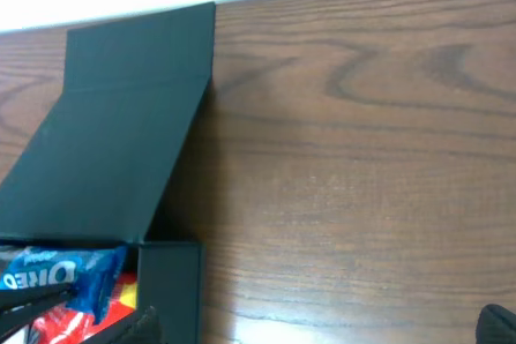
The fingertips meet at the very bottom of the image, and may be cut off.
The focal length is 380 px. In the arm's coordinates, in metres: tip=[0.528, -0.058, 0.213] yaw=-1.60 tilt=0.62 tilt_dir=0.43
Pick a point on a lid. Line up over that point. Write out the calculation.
Lid: pixel (80, 192)
Going straight down, the gripper lands at: (395, 271)
Gap right in the image ~ -0.269 m
Gap up in the image ~ 0.064 m
Image right, in the arm's axes = (cos(yaw), sin(yaw)) = (cos(-1.60), sin(-1.60)) = (-0.029, -1.000)
Image up, in the arm's axes = (-sin(yaw), cos(yaw)) = (1.000, -0.029)
Move = gap right * image right + gap up * image up = -0.269 * (-0.029, -1.000) + 0.064 * (1.000, -0.029) = (0.072, 0.267) m
Goal = tip + move = (0.528, -0.058) + (0.072, 0.267) = (0.600, 0.209) m
Length of the move = sqrt(0.072**2 + 0.267**2) = 0.277 m
Already lined up (within 0.02 m)? 0.277 >= 0.02, so no
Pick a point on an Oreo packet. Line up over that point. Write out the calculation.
Oreo packet: pixel (8, 267)
Going straight down, the gripper lands at: (395, 271)
Gap right in the image ~ -0.293 m
Gap up in the image ~ 0.000 m
Image right, in the arm's axes = (cos(yaw), sin(yaw)) = (cos(-1.60), sin(-1.60)) = (-0.029, -1.000)
Image up, in the arm's axes = (-sin(yaw), cos(yaw)) = (1.000, -0.029)
Move = gap right * image right + gap up * image up = -0.293 * (-0.029, -1.000) + 0.000 * (1.000, -0.029) = (0.008, 0.293) m
Goal = tip + move = (0.528, -0.058) + (0.008, 0.293) = (0.536, 0.235) m
Length of the move = sqrt(0.008**2 + 0.293**2) = 0.293 m
Already lined up (within 0.02 m)? 0.293 >= 0.02, so no
